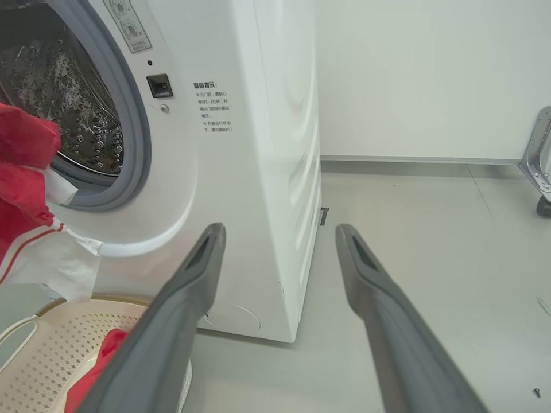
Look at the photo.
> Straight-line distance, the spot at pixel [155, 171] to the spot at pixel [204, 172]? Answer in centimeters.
Approx. 8.4 cm.
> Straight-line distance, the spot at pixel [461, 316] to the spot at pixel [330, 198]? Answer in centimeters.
Approx. 49.6 cm.
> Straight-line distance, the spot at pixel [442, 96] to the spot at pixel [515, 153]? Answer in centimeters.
Approx. 29.0 cm.
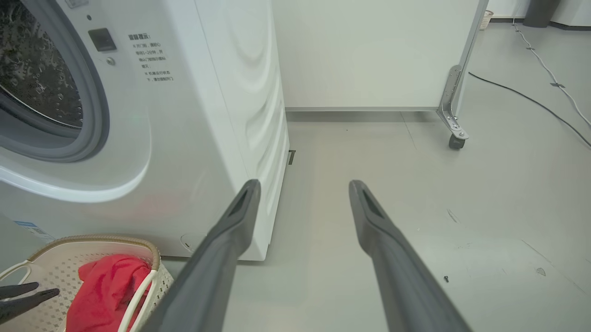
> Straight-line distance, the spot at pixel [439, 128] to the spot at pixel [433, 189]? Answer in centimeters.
Approx. 36.9 cm.
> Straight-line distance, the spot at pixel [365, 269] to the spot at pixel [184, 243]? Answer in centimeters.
Approx. 40.3 cm.
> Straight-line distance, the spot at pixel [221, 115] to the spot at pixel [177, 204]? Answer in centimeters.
Approx. 18.6 cm.
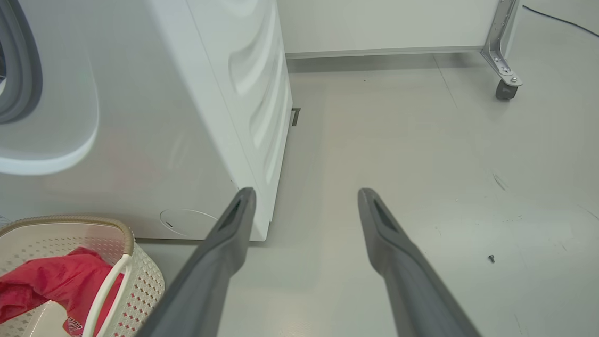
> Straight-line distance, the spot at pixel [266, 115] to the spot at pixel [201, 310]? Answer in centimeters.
Approx. 46.9 cm.
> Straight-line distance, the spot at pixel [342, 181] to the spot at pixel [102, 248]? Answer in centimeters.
Approx. 49.1 cm.
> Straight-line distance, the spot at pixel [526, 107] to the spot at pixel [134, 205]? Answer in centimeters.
Approx. 94.9 cm.
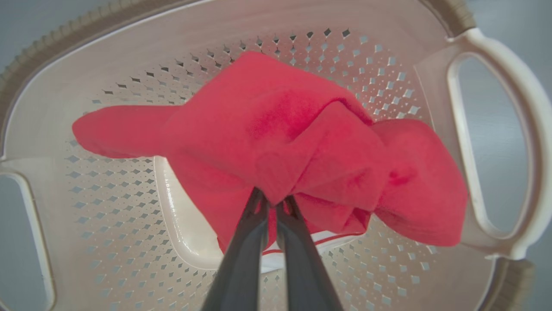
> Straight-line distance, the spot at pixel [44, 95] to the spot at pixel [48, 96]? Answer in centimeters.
Approx. 0.2 cm.
